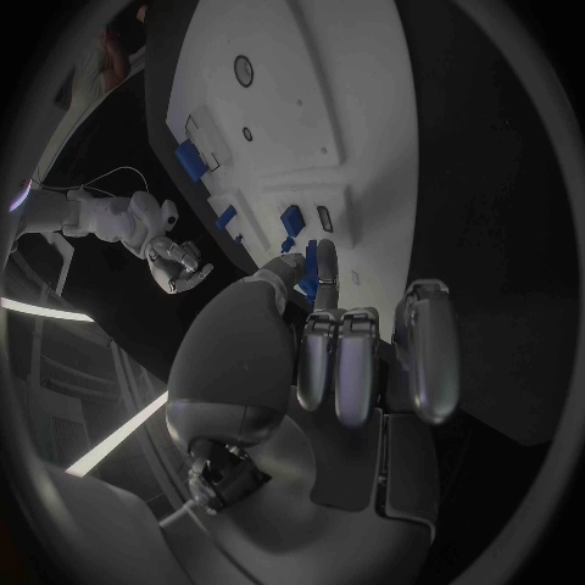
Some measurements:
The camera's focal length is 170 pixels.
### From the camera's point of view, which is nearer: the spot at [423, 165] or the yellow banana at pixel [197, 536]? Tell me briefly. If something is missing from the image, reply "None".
None

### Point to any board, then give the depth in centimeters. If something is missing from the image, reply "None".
[294, 133], 10 cm

